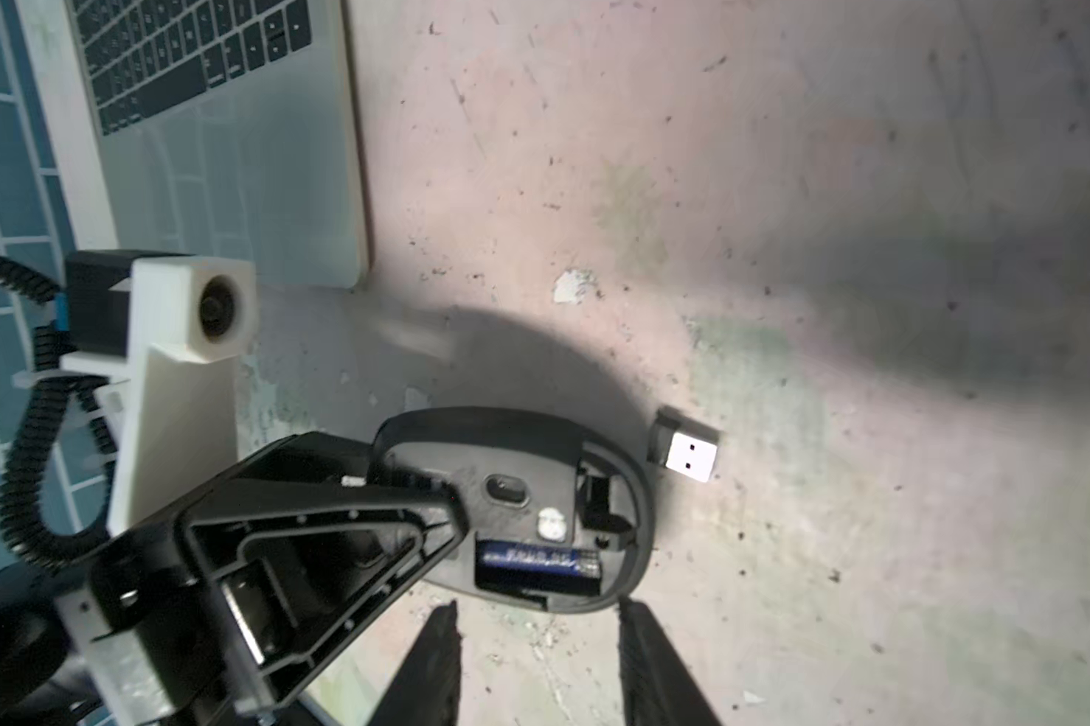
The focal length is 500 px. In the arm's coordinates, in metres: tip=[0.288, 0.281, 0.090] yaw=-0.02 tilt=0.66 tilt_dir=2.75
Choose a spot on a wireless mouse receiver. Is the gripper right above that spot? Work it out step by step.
Wireless mouse receiver: pixel (684, 452)
Where the gripper would land: (679, 461)
Gap right in the image ≈ 0.001 m
Gap up in the image ≈ 0.004 m
Image right, in the arm's axes = (cos(yaw), sin(yaw)) = (cos(-0.02), sin(-0.02)) = (1.000, -0.020)
Image up, in the arm's axes = (-sin(yaw), cos(yaw)) = (0.020, 1.000)
Move = gap right × image right + gap up × image up = 0.001 × (1.000, -0.020) + 0.004 × (0.020, 1.000) = (0.001, 0.004) m
New position = tip + move = (0.288, 0.281) + (0.001, 0.004) = (0.289, 0.285) m
Distance to move = √(0.001² + 0.004²) = 0.004 m
Lined up (within 0.02 m)? 0.004 < 0.02, so yes
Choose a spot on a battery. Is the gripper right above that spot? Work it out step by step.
Battery: pixel (537, 562)
Where the gripper would land: (679, 461)
Gap right in the image ≈ -0.034 m
Gap up in the image ≈ -0.033 m
Image right, in the arm's axes = (cos(yaw), sin(yaw)) = (cos(-0.02), sin(-0.02)) = (1.000, -0.020)
Image up, in the arm's axes = (-sin(yaw), cos(yaw)) = (0.020, 1.000)
Move = gap right × image right + gap up × image up = -0.034 × (1.000, -0.020) + (-0.033) × (0.020, 1.000) = (-0.035, -0.032) m
New position = tip + move = (0.288, 0.281) + (-0.035, -0.032) = (0.253, 0.249) m
Distance to move = √((-0.035)² + (-0.032)²) = 0.047 m
Lined up (within 0.02 m)? 0.047 ≥ 0.02, so no
